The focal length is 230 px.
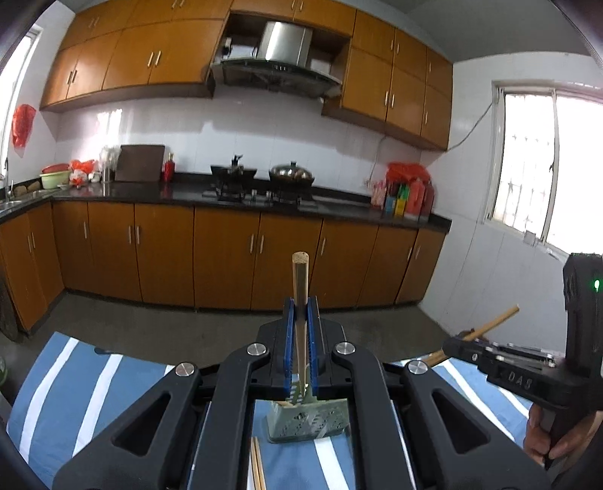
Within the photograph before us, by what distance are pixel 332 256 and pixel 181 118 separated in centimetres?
150.8

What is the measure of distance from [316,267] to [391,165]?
120.8cm

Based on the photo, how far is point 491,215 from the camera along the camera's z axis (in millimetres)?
1360

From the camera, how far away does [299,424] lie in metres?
0.24

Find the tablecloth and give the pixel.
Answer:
[94, 392]

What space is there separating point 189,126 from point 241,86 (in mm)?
496

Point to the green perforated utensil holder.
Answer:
(307, 420)

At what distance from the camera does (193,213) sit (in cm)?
116.2

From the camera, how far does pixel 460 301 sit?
59.38 inches

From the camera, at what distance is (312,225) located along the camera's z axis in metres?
1.38

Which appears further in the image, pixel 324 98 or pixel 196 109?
pixel 324 98

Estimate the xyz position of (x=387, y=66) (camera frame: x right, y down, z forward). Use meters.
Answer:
(0.654, -1.346, 1.290)

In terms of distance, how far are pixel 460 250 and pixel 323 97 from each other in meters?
1.64

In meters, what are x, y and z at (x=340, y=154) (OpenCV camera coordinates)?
(0.331, -0.752, 1.830)

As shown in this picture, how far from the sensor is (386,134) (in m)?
1.84

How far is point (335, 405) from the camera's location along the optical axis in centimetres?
23.1

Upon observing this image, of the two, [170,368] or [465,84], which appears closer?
[170,368]

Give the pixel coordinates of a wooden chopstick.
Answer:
(300, 279)

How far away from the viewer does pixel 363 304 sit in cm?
172.5

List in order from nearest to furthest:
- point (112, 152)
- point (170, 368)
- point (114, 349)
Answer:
point (170, 368) < point (114, 349) < point (112, 152)
